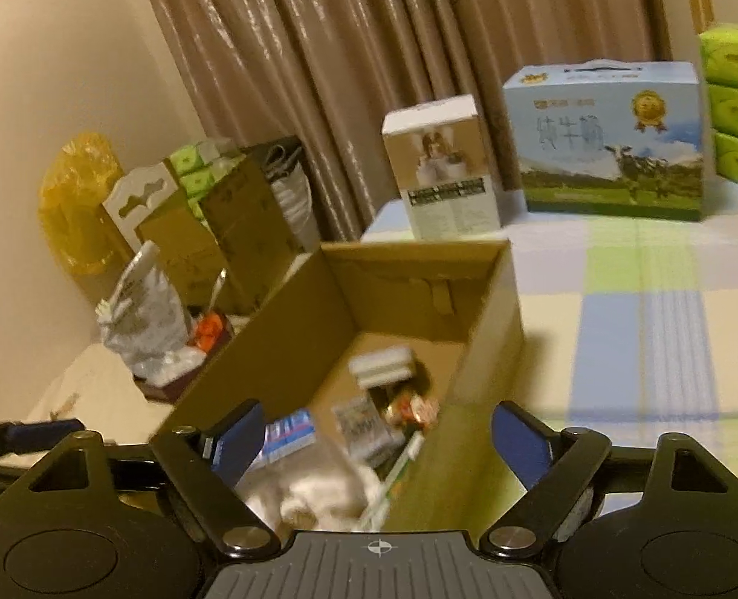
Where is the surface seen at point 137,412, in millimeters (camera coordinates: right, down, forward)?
(-605, 295, 1049)

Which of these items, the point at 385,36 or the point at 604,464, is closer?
the point at 604,464

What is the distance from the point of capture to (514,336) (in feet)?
1.347

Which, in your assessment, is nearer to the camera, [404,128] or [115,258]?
[404,128]

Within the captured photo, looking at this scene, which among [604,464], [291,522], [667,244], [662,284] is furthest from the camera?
[667,244]

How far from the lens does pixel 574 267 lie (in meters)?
0.528

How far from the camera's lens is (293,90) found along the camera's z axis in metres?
1.528

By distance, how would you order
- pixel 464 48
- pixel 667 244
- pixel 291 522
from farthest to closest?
pixel 464 48, pixel 667 244, pixel 291 522

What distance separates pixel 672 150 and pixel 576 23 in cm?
96.3

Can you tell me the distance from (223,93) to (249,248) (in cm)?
90.0

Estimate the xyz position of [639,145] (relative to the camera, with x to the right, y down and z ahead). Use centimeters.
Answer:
(35.4, -20.3, 49.4)

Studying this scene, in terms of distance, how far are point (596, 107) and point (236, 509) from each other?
60.7cm

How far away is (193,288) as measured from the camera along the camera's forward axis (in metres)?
1.243

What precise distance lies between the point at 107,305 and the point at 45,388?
642 mm

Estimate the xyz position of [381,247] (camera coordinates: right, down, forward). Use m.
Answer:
(0.013, -0.053, 0.456)

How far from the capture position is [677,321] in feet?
1.311

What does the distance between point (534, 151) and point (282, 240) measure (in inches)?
41.45

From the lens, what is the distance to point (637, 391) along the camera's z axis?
35.9 cm

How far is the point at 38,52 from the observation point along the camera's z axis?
1169 mm

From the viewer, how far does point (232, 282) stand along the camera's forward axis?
1220 millimetres

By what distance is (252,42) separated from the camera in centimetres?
150.6

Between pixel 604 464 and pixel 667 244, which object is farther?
pixel 667 244

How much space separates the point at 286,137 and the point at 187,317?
86.7cm
